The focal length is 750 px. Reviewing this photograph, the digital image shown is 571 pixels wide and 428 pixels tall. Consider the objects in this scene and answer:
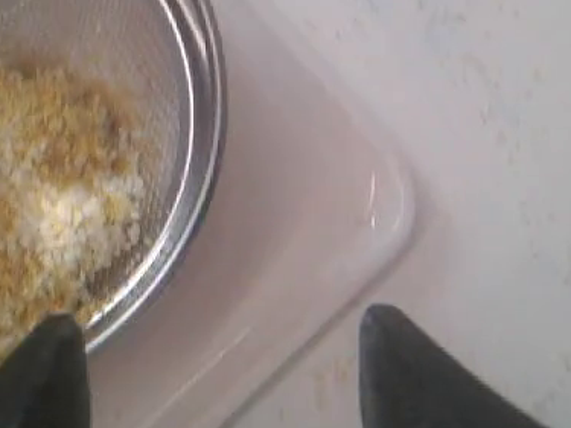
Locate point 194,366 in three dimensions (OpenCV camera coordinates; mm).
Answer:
(-36, 60, 298)

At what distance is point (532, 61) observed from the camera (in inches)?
13.33

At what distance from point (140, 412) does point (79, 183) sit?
0.301ft

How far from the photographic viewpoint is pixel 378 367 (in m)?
0.110

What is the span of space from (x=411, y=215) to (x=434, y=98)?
0.174 ft

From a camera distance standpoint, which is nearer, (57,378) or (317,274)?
(57,378)

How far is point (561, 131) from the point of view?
33.7cm

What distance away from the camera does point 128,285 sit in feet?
0.896

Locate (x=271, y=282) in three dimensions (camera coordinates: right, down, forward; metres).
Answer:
(-0.006, 0.028, 0.307)

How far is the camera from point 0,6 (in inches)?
11.64

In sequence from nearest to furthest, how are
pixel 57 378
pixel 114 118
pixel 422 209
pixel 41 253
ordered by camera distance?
pixel 57 378 < pixel 41 253 < pixel 114 118 < pixel 422 209

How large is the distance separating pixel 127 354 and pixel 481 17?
209mm

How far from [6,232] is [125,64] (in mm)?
85

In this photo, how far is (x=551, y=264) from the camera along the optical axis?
329 millimetres

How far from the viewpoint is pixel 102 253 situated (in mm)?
277

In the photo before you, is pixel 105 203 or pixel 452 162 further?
pixel 452 162

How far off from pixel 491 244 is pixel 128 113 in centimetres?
16.0

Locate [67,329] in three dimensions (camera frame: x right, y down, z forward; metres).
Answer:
(-0.032, 0.017, 0.110)

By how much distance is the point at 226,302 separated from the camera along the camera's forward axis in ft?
0.994

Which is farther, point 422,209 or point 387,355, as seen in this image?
point 422,209

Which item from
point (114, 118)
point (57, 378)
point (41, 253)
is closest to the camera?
point (57, 378)

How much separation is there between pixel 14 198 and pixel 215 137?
0.257 feet

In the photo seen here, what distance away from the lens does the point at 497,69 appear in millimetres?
336
